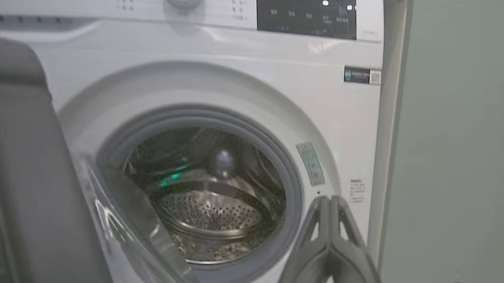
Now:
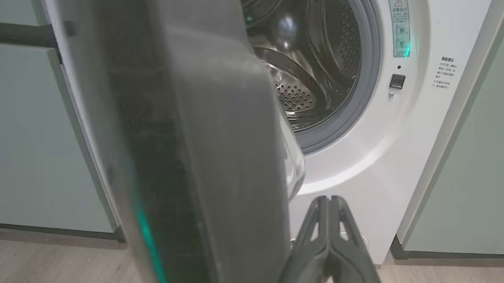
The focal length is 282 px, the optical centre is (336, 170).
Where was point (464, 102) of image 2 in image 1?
[382, 208]
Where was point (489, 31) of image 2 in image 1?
[383, 153]
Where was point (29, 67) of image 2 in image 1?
out of view
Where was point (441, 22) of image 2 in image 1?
[342, 155]
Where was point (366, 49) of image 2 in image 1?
[286, 185]
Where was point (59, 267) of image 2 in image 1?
out of view
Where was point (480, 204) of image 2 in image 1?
out of view
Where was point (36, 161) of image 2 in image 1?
out of view
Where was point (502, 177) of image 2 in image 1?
[436, 261]
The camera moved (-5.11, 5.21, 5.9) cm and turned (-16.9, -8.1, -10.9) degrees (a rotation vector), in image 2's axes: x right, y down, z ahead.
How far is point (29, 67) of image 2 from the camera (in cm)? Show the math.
Same point in image 1: out of view, so can't triangulate
Depth ~ 38.5 cm
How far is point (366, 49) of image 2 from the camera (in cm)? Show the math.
Same point in image 1: (286, 185)
Lens distortion: small
Corrected for the turn = (286, 185) rotated by (16.9, 8.1, 10.9) degrees = (332, 95)
Shift in y = 95 - 49 = 46 px
Pixels from centre = 95 - 170 = -75 px
Depth = (focal length * move down - pixels from centre * move ahead) / shift = (282 * 5.21 - (-75) * 5.9) / 46 = (1469.22 - (-442.5)) / 46 = 1911.72 / 46 = 41.6 cm
